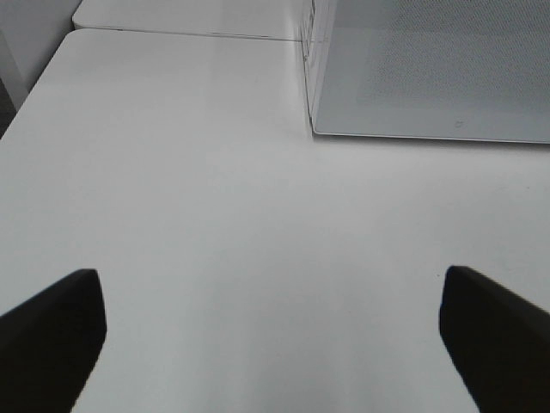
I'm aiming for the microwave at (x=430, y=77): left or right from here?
right
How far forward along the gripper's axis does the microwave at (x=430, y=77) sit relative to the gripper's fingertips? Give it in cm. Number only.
37.6
